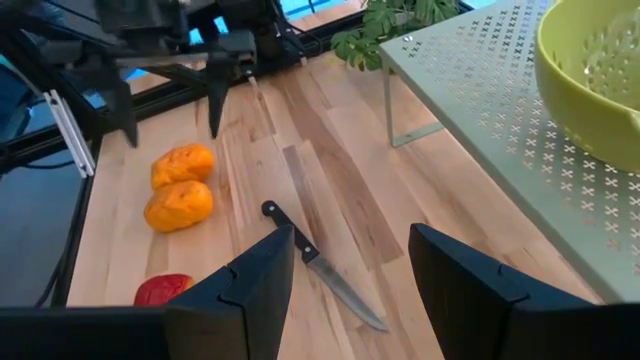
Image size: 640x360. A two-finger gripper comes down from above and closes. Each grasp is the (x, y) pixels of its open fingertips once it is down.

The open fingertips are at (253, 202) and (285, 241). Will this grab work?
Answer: No

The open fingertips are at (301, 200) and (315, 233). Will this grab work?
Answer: No

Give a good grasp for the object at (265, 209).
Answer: [[270, 195], [282, 234]]

